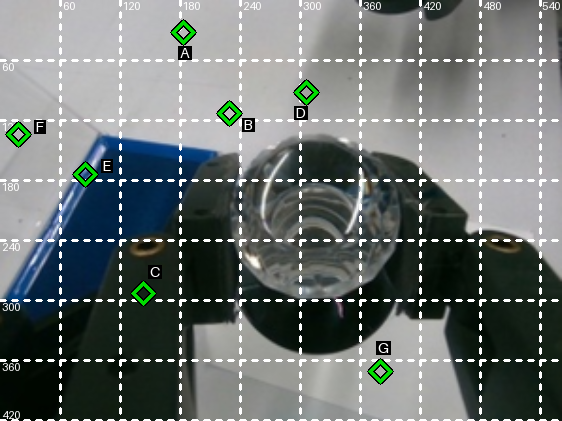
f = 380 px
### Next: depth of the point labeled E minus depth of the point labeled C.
16.5 cm

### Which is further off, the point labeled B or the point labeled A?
the point labeled A

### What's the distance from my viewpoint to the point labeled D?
25.9 cm

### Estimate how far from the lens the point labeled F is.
28.0 cm

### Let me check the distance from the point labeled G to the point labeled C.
14.2 cm

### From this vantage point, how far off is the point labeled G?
17.4 cm

